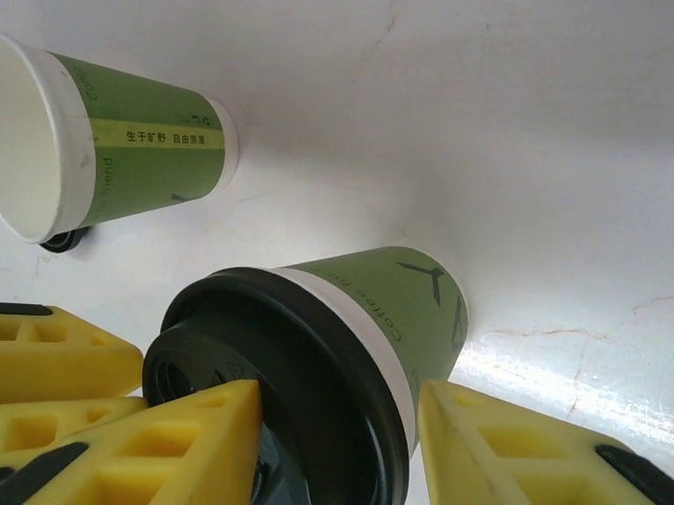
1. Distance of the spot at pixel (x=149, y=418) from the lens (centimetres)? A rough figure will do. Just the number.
7
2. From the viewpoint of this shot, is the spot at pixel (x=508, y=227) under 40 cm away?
Yes.
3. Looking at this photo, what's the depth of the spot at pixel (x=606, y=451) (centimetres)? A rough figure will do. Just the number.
6
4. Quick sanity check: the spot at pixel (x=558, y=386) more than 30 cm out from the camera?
No.
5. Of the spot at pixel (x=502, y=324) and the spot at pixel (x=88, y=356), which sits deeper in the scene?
spot at pixel (x=502, y=324)
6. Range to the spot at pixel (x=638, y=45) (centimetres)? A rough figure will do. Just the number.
14
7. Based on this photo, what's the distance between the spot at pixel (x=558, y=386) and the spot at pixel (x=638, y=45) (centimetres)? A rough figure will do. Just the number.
14
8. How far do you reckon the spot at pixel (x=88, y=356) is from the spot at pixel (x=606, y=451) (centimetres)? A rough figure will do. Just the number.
14
